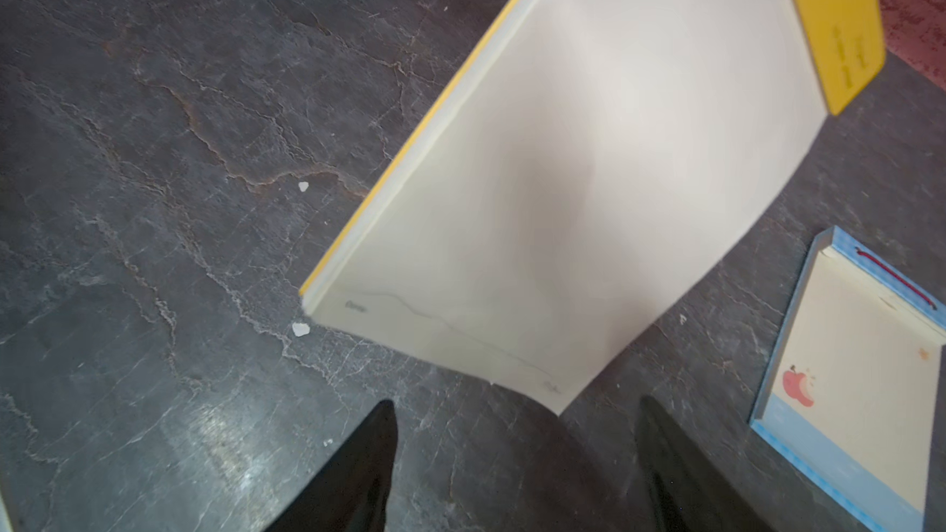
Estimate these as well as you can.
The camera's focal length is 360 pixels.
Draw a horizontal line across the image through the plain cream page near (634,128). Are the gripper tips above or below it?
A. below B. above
A
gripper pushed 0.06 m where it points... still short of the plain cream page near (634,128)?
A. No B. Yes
A
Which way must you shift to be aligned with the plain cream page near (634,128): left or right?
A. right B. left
A
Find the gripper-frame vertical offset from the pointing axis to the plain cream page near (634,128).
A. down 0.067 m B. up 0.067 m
B
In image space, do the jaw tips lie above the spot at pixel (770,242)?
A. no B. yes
A
